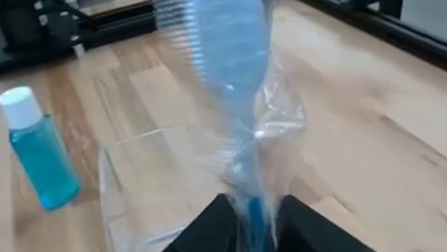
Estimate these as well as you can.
**Compute the x-y correction (gripper frame, no approach) needed to point the gripper at the wrapped blue toothbrush at pixel x=228, y=20. In meters, please. Round it. Reply in plain English.**
0.01 m left and 0.05 m up should do it.

**How far must the jaws travel forward to reach the level of the wrapped blue toothbrush at pixel x=228, y=20? In meters, please. Round it. Reply in plain English.**
Close to 0.01 m.

